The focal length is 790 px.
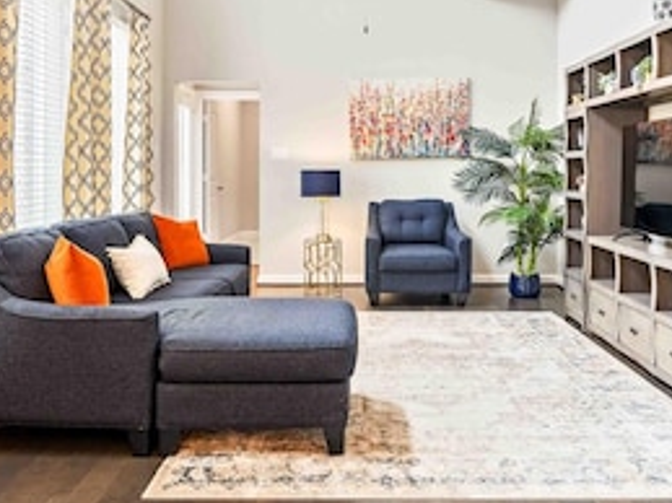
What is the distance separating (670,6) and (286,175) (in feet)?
14.0

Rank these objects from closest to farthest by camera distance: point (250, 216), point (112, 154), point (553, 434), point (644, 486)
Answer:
point (644, 486)
point (553, 434)
point (112, 154)
point (250, 216)

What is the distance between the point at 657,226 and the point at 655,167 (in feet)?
1.25

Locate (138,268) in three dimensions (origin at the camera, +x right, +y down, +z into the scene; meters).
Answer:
(-1.08, 0.08, 4.41)

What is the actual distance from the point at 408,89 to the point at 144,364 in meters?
5.10

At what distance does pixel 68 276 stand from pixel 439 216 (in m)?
4.31

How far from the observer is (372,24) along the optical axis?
24.8ft

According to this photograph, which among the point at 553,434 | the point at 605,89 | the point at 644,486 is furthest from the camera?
the point at 605,89

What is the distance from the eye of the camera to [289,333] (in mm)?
3141

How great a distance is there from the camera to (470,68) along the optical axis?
758 centimetres

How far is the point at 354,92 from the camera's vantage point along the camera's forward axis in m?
7.60

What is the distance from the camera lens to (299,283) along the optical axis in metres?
7.78

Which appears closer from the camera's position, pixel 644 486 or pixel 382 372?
pixel 644 486

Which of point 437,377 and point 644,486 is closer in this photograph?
point 644,486

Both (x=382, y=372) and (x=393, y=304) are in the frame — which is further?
(x=393, y=304)

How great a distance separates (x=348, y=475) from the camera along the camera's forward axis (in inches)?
116

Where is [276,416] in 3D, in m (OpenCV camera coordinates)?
(-0.22, 0.62, 3.12)

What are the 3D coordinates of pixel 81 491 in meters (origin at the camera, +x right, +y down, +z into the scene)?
(-0.88, 0.82, 2.88)

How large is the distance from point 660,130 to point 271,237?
4.25m

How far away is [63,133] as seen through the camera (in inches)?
203

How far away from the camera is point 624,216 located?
17.0 feet

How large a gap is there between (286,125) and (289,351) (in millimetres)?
4908

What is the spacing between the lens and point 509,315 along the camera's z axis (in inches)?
237
